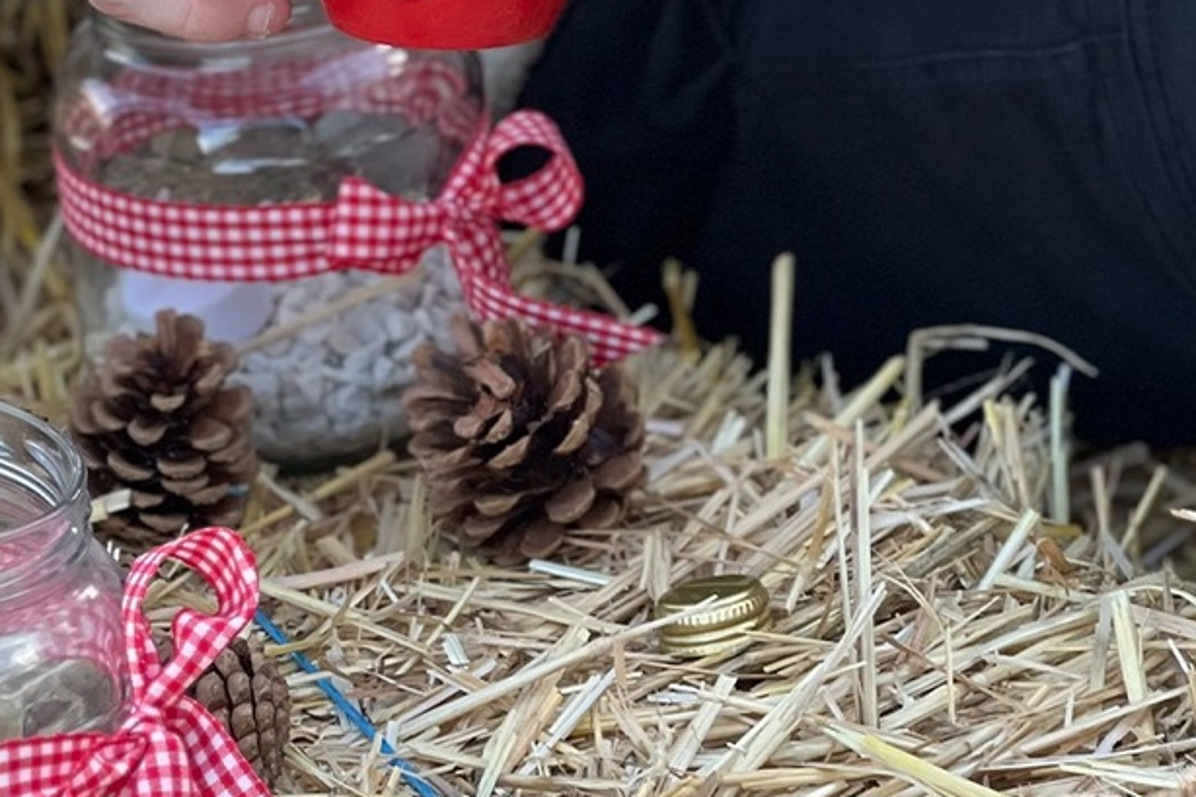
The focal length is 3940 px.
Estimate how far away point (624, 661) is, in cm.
94.5
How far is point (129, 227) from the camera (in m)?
1.03
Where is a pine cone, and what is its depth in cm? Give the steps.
Position in the image: (523, 437)
Endpoints: (415, 353), (620, 515)
Span in the image = √((620 − 415)² + (515 − 353)²) = 261 px
Physical span ≈ 6.6 cm
Depth = focal length × physical span ÷ span in the image = 3940 × 6.6 ÷ 261 = 99.6 cm
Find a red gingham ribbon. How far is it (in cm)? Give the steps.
Position in the image: (361, 232)
Endpoints: (69, 227), (655, 334)
Span in the image = √((655 − 69)² + (334 − 227)²) = 596 px
Physical span ≈ 15.6 cm
Depth = focal length × physical span ÷ span in the image = 3940 × 15.6 ÷ 596 = 103.1 cm
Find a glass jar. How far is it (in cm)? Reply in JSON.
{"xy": [250, 170], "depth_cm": 105.7}
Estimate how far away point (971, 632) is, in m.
0.95
